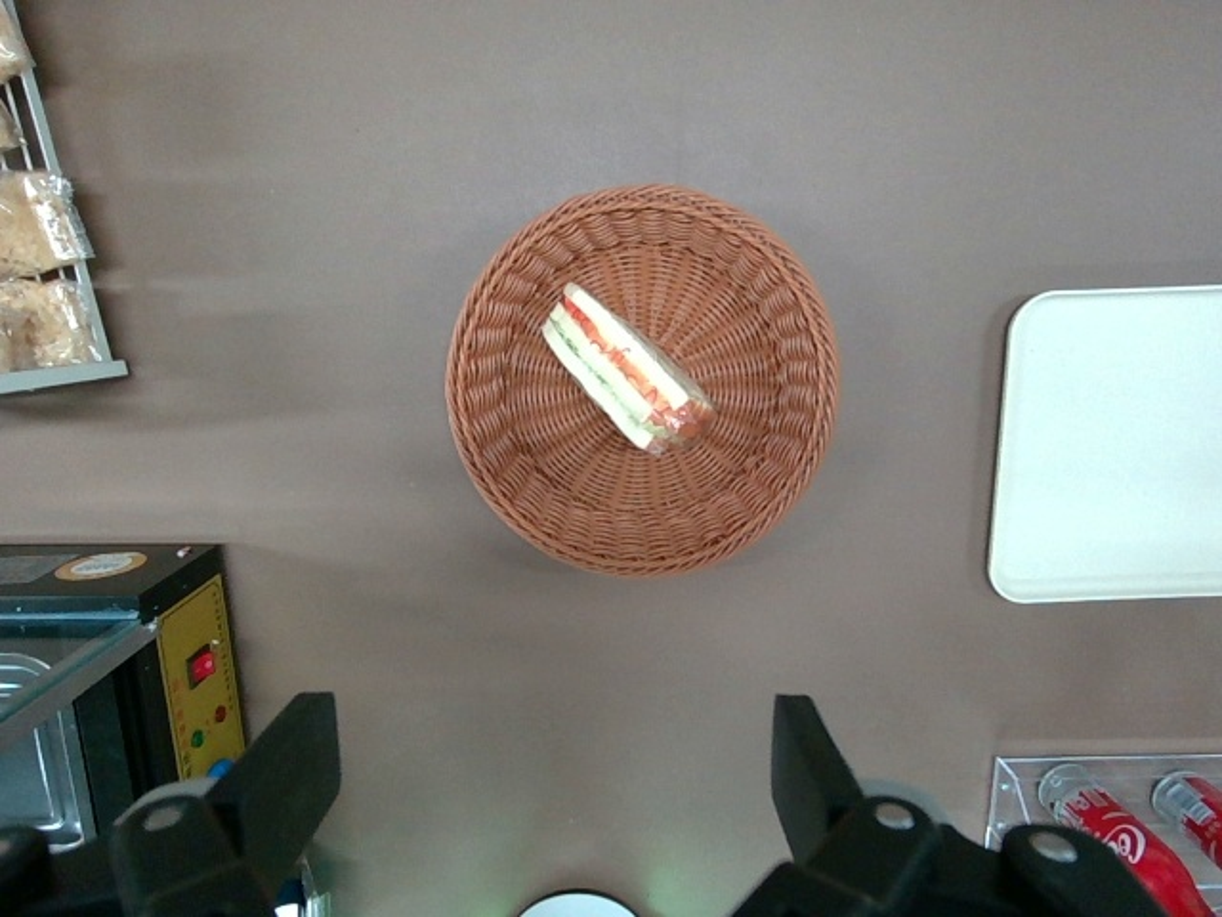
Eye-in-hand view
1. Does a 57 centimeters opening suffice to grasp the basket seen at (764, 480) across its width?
Yes
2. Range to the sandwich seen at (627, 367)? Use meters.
0.505 meters
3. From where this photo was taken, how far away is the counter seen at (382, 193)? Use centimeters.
57.4 centimeters
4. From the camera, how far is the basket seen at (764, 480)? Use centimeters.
59.0 centimeters
